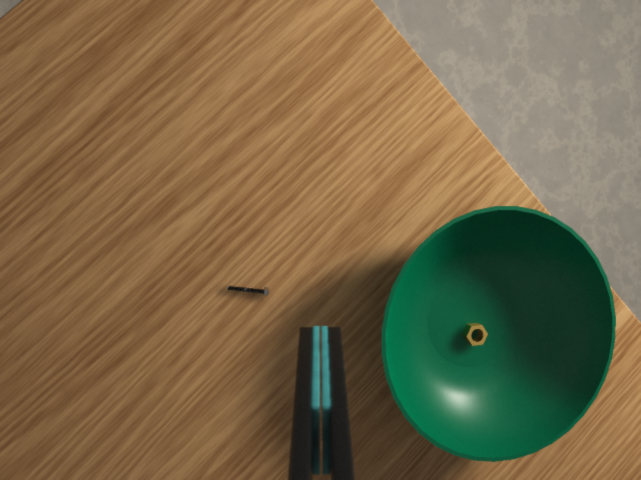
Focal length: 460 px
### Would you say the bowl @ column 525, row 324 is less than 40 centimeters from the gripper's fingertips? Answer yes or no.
yes

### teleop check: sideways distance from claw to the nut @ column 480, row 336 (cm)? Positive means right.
13.1

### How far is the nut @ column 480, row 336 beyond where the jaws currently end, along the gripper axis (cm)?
20.3

